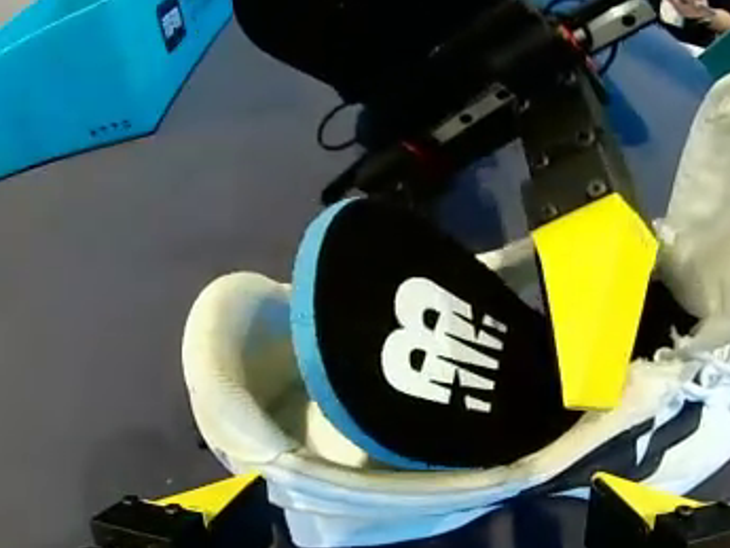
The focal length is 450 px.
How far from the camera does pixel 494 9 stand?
110 millimetres

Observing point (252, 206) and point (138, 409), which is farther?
point (252, 206)

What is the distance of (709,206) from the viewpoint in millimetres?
105

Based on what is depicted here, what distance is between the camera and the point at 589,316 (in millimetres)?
82

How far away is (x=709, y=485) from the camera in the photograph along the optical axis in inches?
6.19

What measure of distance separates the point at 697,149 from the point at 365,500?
141 millimetres

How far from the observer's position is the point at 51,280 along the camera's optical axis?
27.7 centimetres

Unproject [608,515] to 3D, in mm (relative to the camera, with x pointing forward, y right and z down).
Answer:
(83, 56, 57)

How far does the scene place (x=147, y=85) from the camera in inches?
13.73

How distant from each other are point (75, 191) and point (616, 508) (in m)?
0.430

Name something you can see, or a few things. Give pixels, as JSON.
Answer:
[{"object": "black insole", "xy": [426, 348]}]

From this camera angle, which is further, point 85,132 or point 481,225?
point 85,132

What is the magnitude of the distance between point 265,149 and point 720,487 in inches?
14.71

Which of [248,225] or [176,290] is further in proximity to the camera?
[248,225]

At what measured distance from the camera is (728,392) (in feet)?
0.418

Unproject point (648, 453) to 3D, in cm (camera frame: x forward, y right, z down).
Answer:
(12.6, 10.0, 6.4)

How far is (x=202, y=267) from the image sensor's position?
0.267m

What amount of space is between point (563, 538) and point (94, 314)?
0.297m
